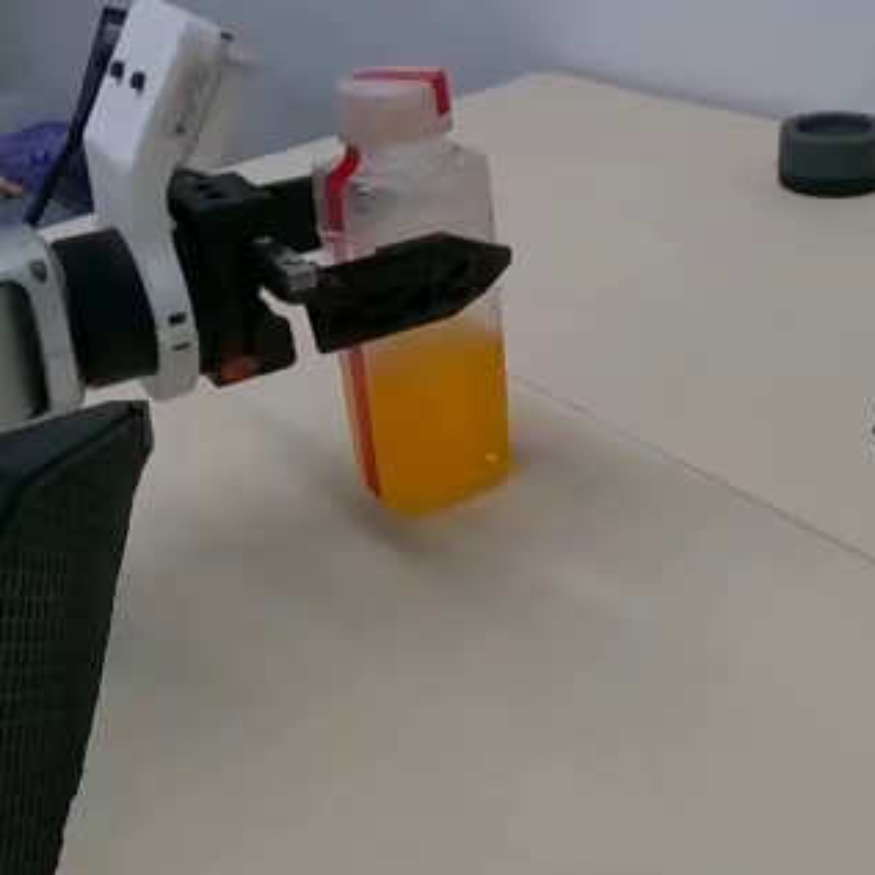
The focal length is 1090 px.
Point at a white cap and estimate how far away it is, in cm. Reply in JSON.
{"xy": [385, 103], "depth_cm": 35.1}
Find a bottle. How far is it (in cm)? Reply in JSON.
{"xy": [429, 415], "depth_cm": 39.2}
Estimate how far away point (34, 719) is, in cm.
7.2
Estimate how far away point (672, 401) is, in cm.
46.3
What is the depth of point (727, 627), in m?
0.341
